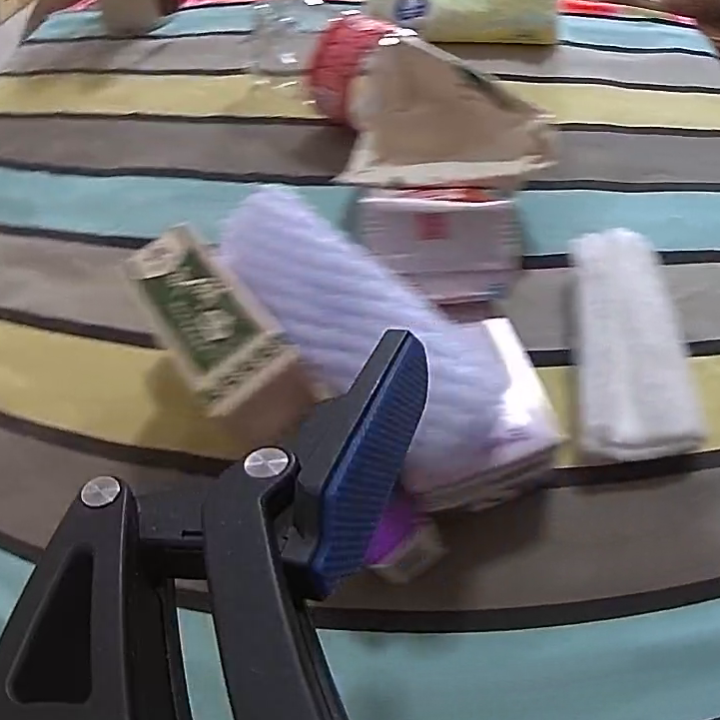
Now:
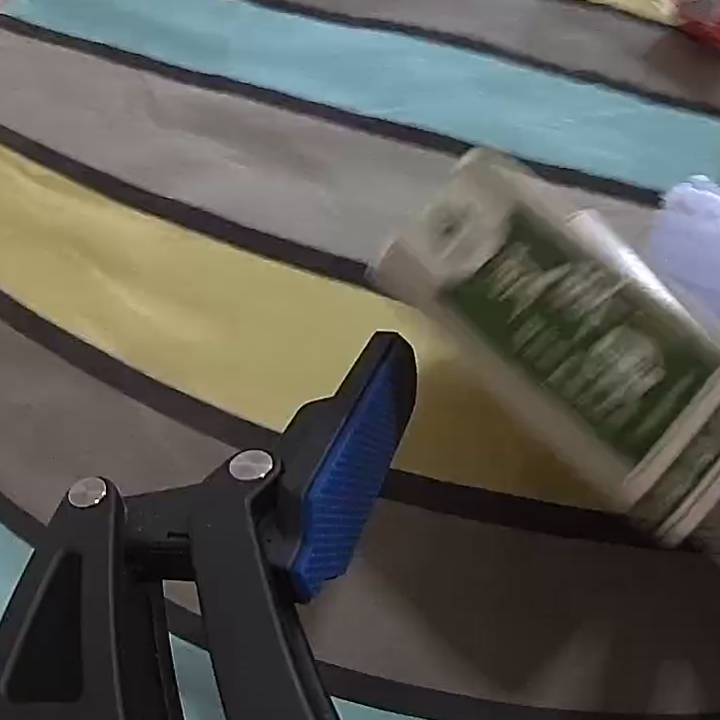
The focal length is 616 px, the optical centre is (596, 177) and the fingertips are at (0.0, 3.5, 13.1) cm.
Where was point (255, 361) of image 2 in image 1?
[58, 393]
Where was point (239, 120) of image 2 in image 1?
[40, 252]
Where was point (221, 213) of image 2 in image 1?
[33, 311]
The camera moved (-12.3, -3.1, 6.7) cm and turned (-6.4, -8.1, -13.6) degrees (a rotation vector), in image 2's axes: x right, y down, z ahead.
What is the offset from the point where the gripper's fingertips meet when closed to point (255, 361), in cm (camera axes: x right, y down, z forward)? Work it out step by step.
In image 1: (58, 393)
Lens distortion: too large to triangulate
Estimated depth: about 13.0 cm
Right of the camera: about -8.4 cm
Down from the camera: about 4.5 cm
From the fingertips = (right, down, depth) - fingertips = (-8.4, 4.5, 13.0) - (0.0, 3.5, 13.1) = (-8.4, 1.0, -0.1) cm
Would closing now pinch that exact spot? no
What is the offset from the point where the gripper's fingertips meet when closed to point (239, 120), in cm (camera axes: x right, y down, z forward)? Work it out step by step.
In image 1: (40, 252)
Lens distortion: too large to triangulate
Estimated depth: about 17.4 cm
Right of the camera: about -11.5 cm
Down from the camera: about -1.8 cm
From the fingertips = (right, down, depth) - fingertips = (-11.5, -1.8, 17.4) - (0.0, 3.5, 13.1) = (-11.5, -5.3, 4.3) cm
Would closing now pinch that exact spot? no
